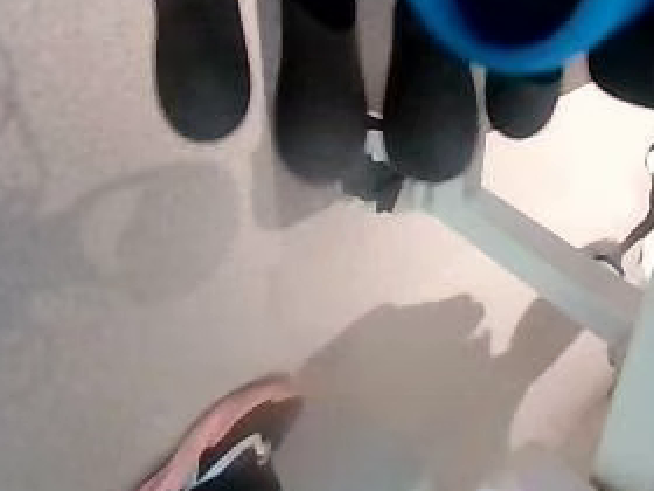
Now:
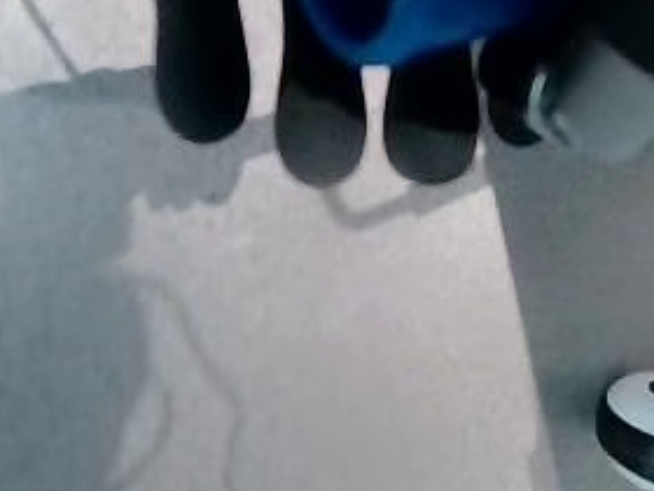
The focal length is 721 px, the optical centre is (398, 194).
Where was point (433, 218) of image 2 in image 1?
out of view
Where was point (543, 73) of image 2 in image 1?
on the gripper
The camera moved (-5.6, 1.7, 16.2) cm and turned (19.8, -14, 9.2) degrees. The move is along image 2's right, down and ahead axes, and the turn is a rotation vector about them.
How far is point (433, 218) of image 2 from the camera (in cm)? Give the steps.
Same point in image 1: out of view, so can't triangulate
Depth by eye ≈ 53.6 cm
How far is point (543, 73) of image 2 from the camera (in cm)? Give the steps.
Same point in image 1: it moves with the camera, so can't triangulate
Depth by eye ≈ 10.5 cm
